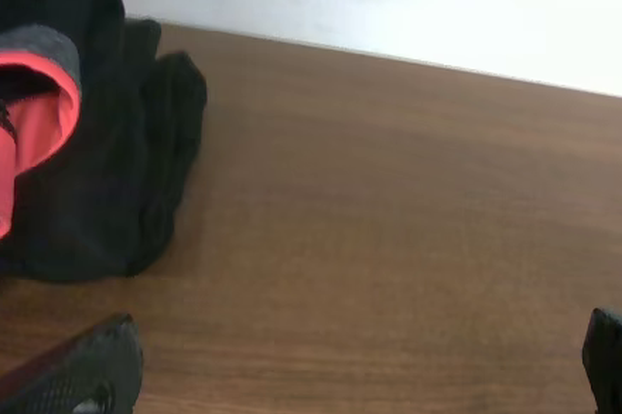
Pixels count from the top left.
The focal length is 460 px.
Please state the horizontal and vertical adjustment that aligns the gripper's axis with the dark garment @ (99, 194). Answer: It's 0.151 m left and 0.053 m down.
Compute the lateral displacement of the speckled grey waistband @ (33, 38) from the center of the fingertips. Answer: It's 0.179 m left.
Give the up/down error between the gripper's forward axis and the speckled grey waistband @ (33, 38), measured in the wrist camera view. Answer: 0.030 m up.
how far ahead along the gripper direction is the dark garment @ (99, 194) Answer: Roughly 0.157 m ahead of the tips.
